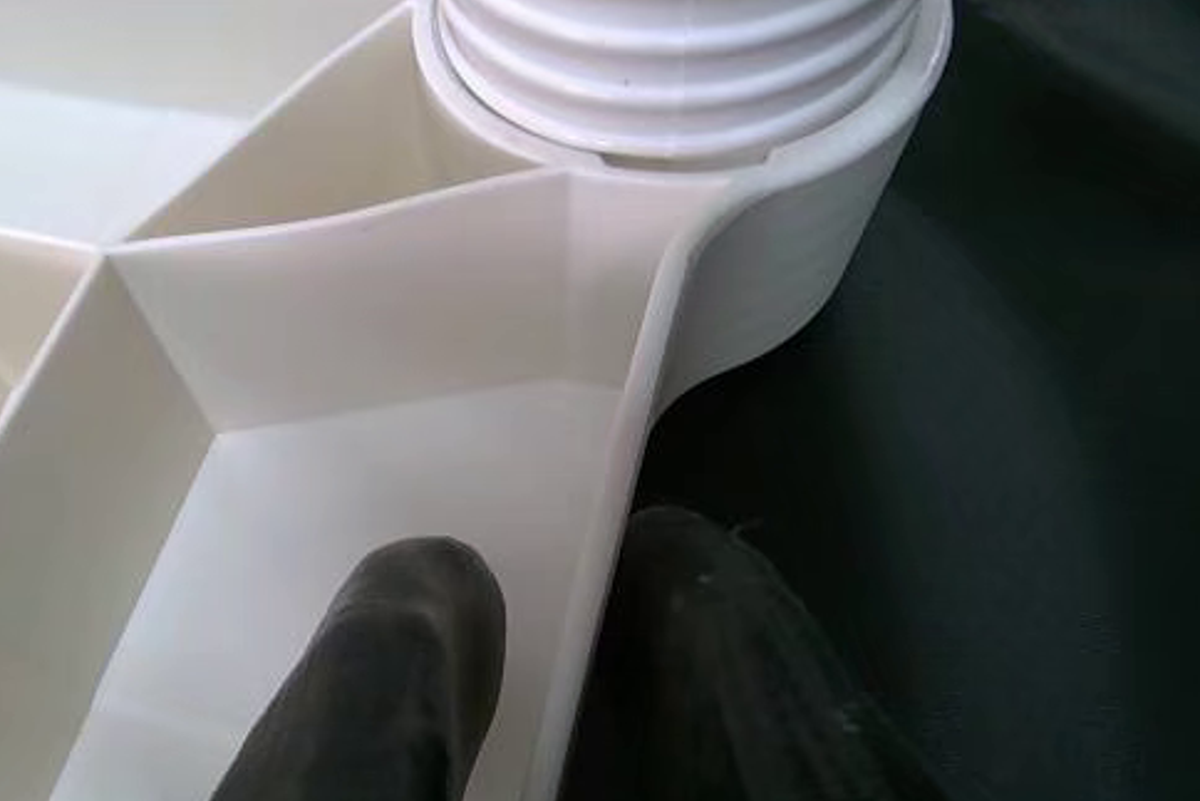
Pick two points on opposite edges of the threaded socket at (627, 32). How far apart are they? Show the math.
Actual size ≈ 5.1 cm
Edges: (435, 32), (903, 32)
Size in pixels = 903 - 435 = 468 px
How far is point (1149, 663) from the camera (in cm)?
12.1
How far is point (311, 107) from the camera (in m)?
0.147
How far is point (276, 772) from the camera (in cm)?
6.4
